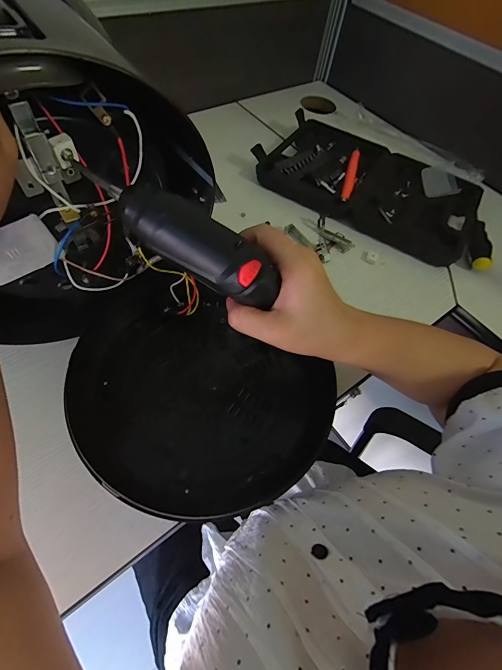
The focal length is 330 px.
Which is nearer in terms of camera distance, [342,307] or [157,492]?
[342,307]

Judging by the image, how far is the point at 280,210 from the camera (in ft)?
1.69

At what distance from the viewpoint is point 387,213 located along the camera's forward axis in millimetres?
520

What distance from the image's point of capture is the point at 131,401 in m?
0.33

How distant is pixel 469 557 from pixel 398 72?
796 millimetres

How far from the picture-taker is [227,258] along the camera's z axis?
0.673 feet

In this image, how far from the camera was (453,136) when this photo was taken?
0.62 m

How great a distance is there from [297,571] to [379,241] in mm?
439

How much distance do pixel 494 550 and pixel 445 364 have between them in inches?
6.30

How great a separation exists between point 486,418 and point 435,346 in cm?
8.1

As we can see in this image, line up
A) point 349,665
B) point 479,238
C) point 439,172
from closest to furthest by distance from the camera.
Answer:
1. point 349,665
2. point 479,238
3. point 439,172

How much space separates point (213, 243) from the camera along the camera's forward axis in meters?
0.20

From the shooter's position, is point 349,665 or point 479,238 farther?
point 479,238

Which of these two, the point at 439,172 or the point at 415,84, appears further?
the point at 415,84

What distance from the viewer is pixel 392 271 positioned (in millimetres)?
475

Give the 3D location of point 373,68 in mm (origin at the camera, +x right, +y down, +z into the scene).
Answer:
(255, -555, 668)

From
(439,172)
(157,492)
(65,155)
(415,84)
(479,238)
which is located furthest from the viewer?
(415,84)

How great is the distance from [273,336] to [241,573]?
0.542ft

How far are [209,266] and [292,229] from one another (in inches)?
12.07

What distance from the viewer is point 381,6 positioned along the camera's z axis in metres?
0.60

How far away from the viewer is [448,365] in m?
0.31

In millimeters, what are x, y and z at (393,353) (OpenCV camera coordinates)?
(124, 16, 286)

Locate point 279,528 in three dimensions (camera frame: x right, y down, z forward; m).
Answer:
(0.022, 0.150, 0.257)
